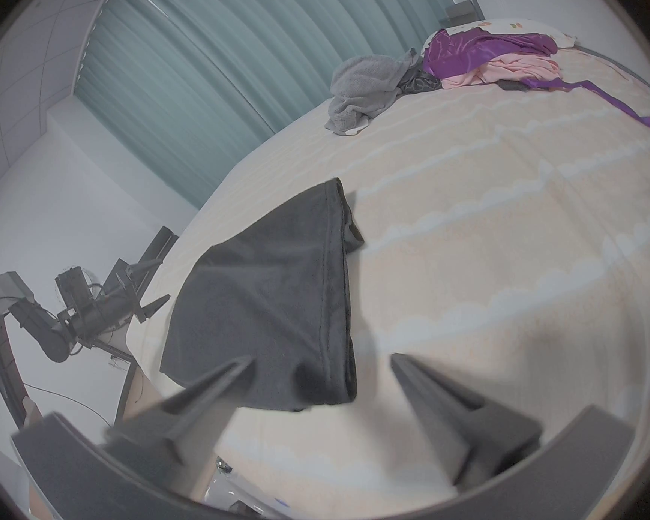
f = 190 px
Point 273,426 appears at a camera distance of 10.4 cm.
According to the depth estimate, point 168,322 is 32.9 cm from the camera.
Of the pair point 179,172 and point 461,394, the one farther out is point 179,172.
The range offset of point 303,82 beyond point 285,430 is 98.9 cm.
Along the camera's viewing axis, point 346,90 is 30.3 cm out.
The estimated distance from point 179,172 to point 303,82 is 170.5 cm.
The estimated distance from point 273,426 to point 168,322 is 37.4 cm.
